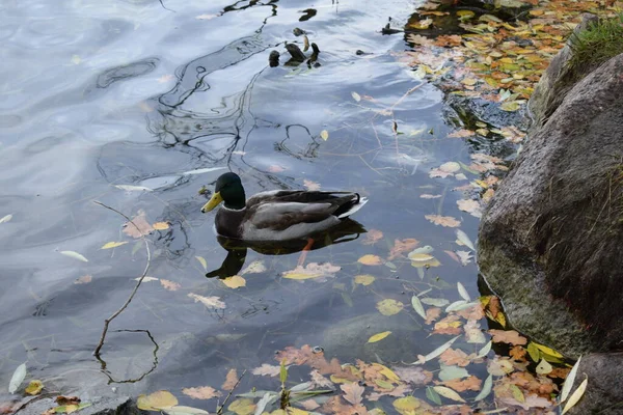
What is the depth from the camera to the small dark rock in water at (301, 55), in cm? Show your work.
Opposite edges: (285, 46), (315, 59)
Real size across the view ≈ 40.0 cm
Size in the image = √((315 − 285)² + (59 − 46)²) = 33 px
Focal length ≈ 770 px
Depth = focal length × real size / size in the image = 770 × 40.0 / 33 = 933.3 cm
